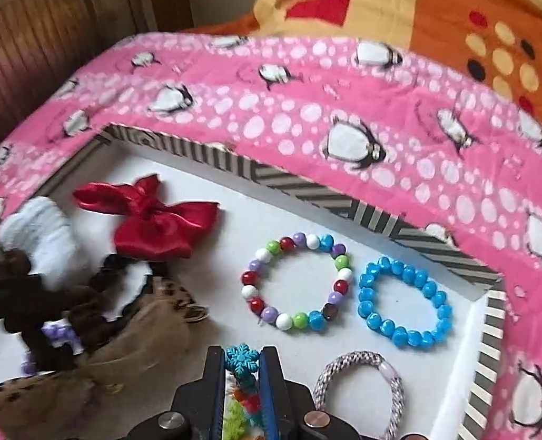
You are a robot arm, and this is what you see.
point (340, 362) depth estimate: 6.4 in
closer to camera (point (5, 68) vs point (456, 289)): point (456, 289)
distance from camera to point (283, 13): 15.4 in
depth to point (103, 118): 12.6 in
